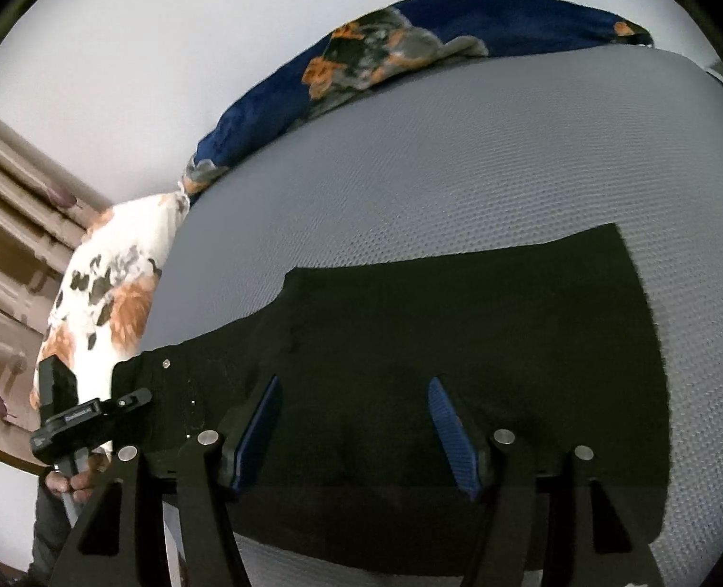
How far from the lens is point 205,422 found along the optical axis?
237 millimetres

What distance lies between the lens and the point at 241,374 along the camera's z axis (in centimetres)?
24.7

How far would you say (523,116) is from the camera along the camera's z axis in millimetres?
236

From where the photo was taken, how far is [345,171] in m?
0.333

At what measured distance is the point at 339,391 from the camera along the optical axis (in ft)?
0.640

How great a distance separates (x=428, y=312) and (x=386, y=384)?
0.184ft

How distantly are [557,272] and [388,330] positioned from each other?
0.407 ft

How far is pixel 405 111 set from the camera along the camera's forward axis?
1.095ft

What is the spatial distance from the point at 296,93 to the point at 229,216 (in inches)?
9.39

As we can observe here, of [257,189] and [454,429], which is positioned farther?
[257,189]

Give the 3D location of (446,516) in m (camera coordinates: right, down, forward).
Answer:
(0.046, 0.119, 0.119)

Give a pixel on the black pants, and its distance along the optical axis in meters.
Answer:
[452,342], 0.180 meters

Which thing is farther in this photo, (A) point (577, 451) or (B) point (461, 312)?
(B) point (461, 312)

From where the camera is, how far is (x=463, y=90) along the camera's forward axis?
0.298 m

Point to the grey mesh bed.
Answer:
[452,171]

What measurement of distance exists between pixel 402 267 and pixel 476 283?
0.195 ft

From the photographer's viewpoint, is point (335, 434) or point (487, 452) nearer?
point (487, 452)

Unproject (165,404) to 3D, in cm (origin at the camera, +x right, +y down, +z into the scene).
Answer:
(-22.3, 12.5, 26.2)

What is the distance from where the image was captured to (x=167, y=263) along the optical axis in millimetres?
529
